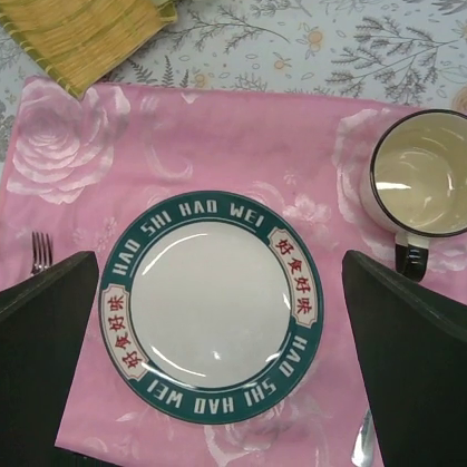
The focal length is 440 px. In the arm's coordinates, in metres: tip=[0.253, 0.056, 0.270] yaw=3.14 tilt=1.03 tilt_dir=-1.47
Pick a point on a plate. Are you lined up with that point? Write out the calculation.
Plate: at (220, 261)
Going straight down, the gripper lands at: (269, 267)
Gap right in the picture ≈ -0.045 m
Gap up in the picture ≈ 0.006 m
Picture right, in the arm's axes = (cos(yaw), sin(yaw)) = (cos(3.14), sin(3.14)) = (-1.000, 0.002)
Picture up, in the arm's axes = (-sin(yaw), cos(yaw)) = (-0.002, -1.000)
Move = gap right × picture right + gap up × picture up = -0.045 × (-1.000, 0.002) + 0.006 × (-0.002, -1.000) = (0.045, -0.006) m
New position = tip + move = (0.253, 0.056) + (0.045, -0.006) = (0.298, 0.050) m
Distance to move = √(0.045² + (-0.006)²) = 0.045 m
Lined up (within 0.02 m)? 0.045 ≥ 0.02, so no
